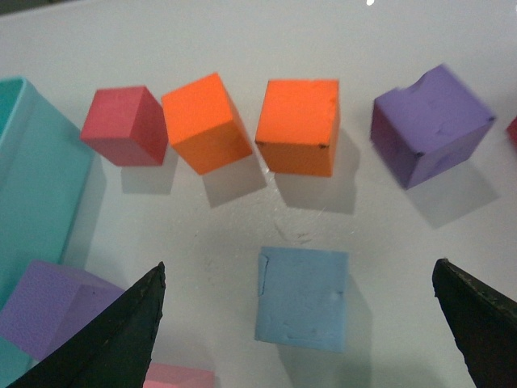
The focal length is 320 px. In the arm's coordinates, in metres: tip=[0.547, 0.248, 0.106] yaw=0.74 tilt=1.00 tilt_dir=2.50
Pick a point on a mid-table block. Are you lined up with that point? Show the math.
Mid-table block: at (303, 298)
Where the gripper would land if lowered straight down: (321, 310)
Error right in the image ≈ -0.011 m
Error up in the image ≈ 0.007 m
Image right, in the arm's axes = (cos(yaw), sin(yaw)) = (cos(0.74), sin(0.74)) = (0.738, 0.674)
Image up, in the arm's axes = (-sin(yaw), cos(yaw)) = (-0.674, 0.738)
Move = error right × image right + error up × image up = -0.011 × (0.738, 0.674) + 0.007 × (-0.674, 0.738) = (-0.013, -0.002) m
Goal = tip + move = (0.547, 0.248) + (-0.013, -0.002) = (0.534, 0.246) m
Length of the move = √((-0.013)² + (-0.002)²) = 0.013 m
Lined up (within 0.02 m)? 0.013 < 0.02, so yes
